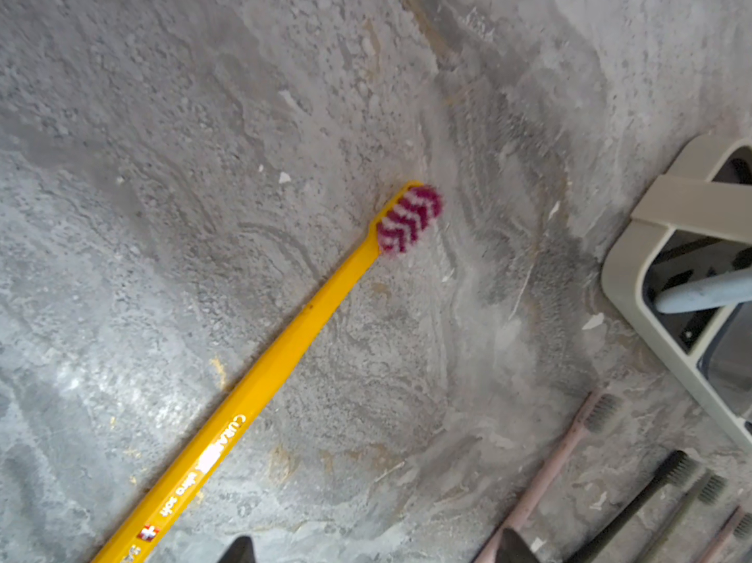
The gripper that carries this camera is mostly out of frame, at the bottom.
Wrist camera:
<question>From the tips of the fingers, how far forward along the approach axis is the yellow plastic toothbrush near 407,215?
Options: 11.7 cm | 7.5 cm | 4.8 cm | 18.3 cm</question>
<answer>7.5 cm</answer>
